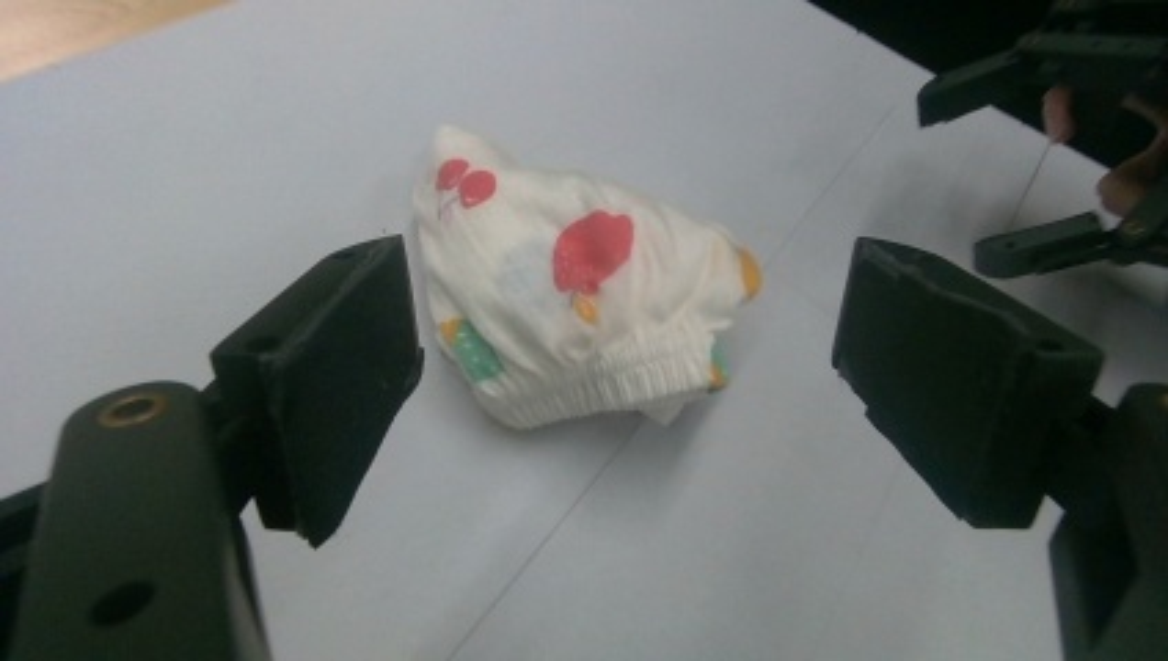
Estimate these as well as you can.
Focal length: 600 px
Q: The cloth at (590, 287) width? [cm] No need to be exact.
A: about 11 cm
